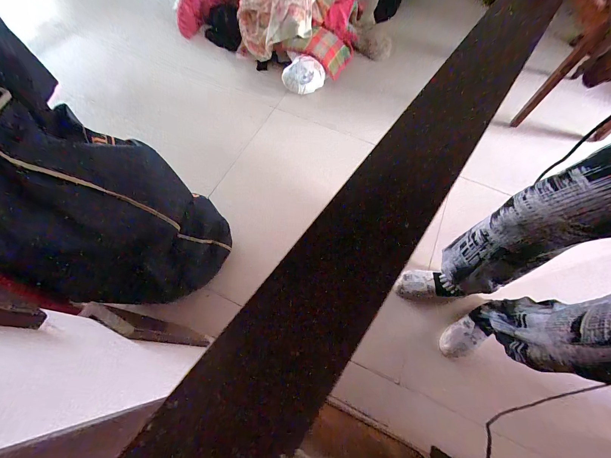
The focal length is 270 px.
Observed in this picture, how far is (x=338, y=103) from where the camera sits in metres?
1.33

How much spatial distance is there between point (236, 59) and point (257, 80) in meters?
0.25

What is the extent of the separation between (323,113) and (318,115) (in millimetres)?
30

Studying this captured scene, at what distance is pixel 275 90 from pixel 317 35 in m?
0.27

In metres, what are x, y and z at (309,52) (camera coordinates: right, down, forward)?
(0.016, -0.729, 1.099)

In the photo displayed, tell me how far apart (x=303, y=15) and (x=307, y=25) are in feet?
0.16

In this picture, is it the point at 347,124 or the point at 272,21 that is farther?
the point at 347,124

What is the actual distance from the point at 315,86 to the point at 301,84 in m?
0.07

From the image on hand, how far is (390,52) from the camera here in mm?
1313

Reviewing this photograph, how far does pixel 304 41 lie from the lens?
116.8 cm

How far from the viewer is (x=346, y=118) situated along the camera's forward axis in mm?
1409

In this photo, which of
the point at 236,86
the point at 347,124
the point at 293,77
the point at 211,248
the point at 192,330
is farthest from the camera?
the point at 347,124

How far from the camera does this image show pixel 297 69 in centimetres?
109.6

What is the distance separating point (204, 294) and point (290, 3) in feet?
3.86

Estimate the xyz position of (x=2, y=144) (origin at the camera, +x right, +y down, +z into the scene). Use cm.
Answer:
(-50.7, -14.1, 44.6)

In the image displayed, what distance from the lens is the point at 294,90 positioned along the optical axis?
1130mm

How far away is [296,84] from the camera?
1120mm

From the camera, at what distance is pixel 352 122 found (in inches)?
57.22

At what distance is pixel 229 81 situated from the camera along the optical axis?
1224mm

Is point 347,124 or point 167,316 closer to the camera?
point 167,316

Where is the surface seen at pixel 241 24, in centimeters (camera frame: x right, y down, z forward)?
(-31.3, -99.7, 130.0)

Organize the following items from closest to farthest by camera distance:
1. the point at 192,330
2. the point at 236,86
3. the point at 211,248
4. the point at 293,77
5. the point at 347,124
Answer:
the point at 211,248 < the point at 192,330 < the point at 293,77 < the point at 236,86 < the point at 347,124
